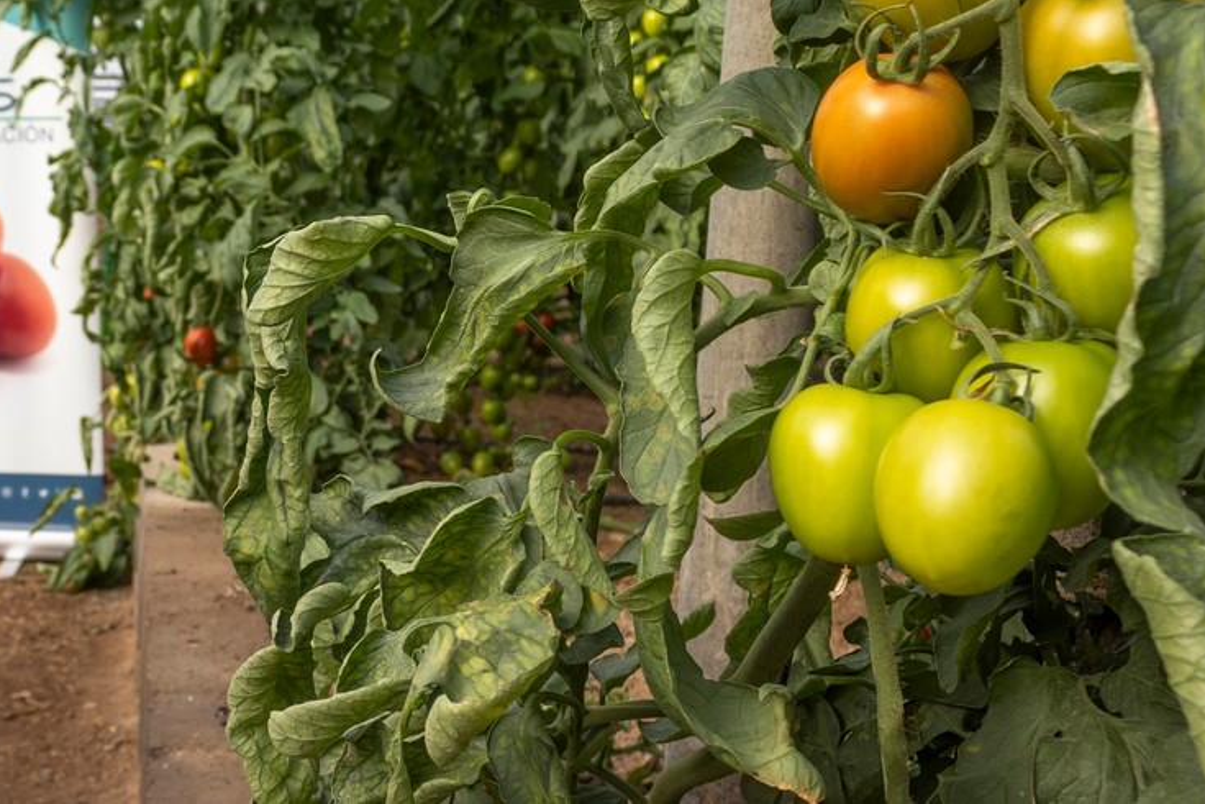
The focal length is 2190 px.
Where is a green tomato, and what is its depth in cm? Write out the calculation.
Location: (964, 496)
Endpoints: (948, 594), (979, 401)
Size in the image = sqrt((979 - 948)^2 + (594 - 401)^2) = 195 px
True size ≈ 7.8 cm
Depth = focal length * true size / size in the image = 2190 * 7.8 / 195 = 87.6 cm
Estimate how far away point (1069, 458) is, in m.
0.888
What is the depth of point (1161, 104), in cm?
81.9
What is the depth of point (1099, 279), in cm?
90.4
